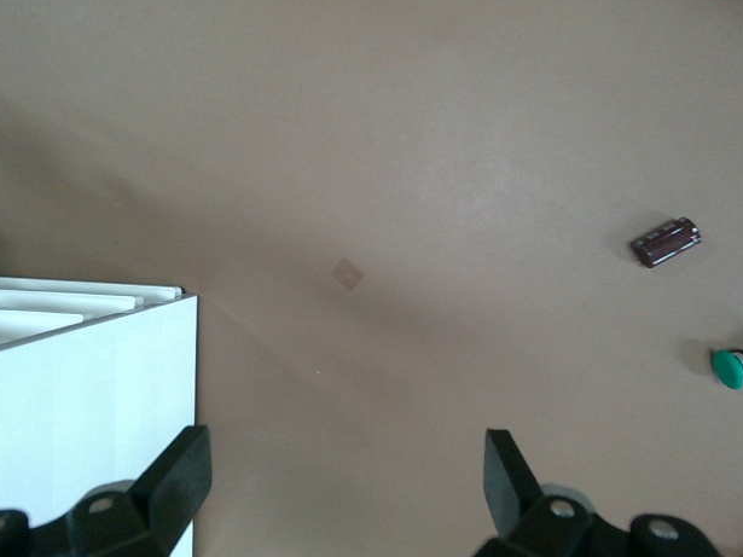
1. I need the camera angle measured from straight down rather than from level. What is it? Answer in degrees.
11°.
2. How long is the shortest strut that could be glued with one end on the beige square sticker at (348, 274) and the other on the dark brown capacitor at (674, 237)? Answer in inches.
11 inches.
